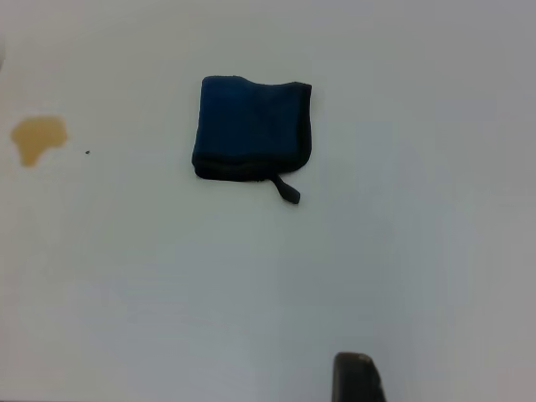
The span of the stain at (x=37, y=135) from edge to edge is 5.2 cm.
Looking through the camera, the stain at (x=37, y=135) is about 58.4 cm away.
